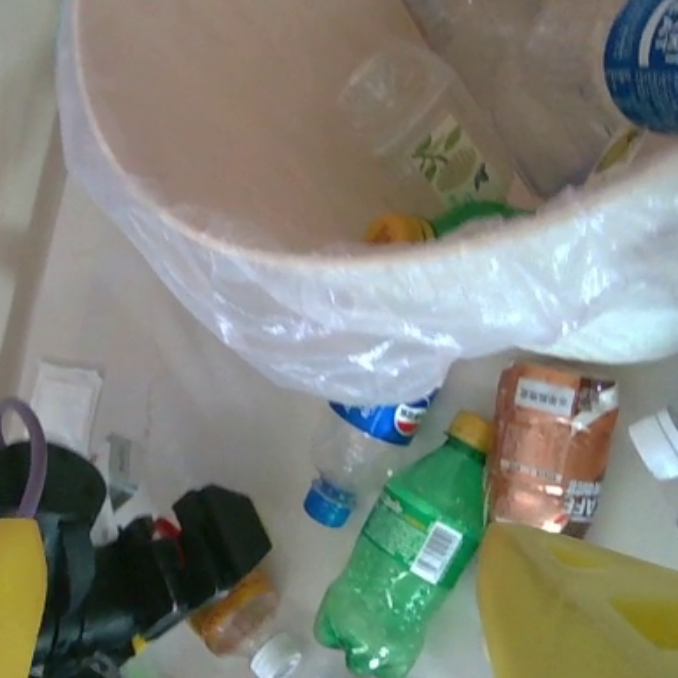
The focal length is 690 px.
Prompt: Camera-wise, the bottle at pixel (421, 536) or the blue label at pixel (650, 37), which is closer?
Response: The blue label

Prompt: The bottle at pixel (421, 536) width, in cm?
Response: 5.7 centimeters

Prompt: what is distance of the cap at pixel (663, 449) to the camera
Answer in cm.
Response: 32.7 centimeters

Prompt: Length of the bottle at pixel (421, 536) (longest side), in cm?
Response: 15.8 centimeters

